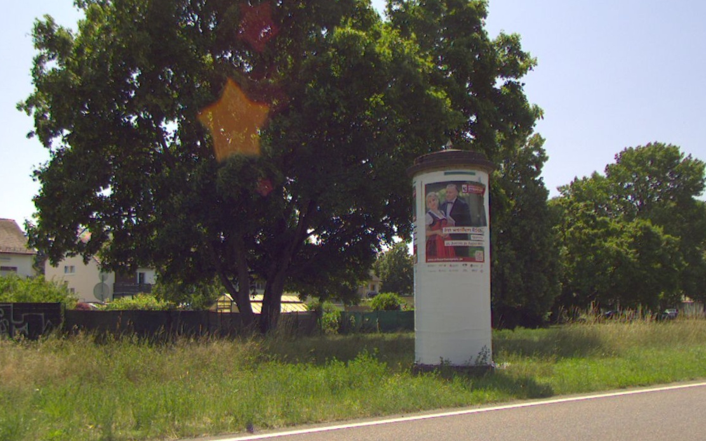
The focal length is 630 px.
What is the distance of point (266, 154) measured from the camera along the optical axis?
719 inches

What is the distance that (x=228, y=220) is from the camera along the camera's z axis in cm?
1840

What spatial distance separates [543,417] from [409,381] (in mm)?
2655

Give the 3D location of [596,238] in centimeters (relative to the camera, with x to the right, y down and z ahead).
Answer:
(2434, 194, 6747)

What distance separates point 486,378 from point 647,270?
5241 cm

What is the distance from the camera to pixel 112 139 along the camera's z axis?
2070 centimetres

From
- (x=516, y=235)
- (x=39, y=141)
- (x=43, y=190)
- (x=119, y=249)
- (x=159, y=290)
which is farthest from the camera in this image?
(x=516, y=235)

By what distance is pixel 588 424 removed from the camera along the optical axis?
755cm

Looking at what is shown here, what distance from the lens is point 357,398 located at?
8.40 meters

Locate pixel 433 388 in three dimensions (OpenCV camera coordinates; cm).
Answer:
(119, 241, 940)

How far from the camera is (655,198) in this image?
83251 mm

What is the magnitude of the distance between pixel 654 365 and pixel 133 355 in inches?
398

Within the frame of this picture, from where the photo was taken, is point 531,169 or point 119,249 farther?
point 531,169

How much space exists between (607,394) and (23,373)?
906 cm

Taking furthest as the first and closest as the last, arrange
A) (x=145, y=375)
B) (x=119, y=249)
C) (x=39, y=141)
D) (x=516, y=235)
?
(x=516, y=235), (x=119, y=249), (x=39, y=141), (x=145, y=375)

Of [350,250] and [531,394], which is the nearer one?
[531,394]

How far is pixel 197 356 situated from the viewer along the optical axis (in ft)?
36.0

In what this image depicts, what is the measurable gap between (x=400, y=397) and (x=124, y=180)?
17225 millimetres

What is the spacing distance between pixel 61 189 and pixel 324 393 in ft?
44.5

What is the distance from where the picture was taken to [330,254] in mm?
23542

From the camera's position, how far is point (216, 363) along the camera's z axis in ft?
35.4

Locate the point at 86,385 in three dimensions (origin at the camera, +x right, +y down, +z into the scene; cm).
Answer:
(-347, 206, 763)

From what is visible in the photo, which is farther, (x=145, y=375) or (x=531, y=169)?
(x=531, y=169)
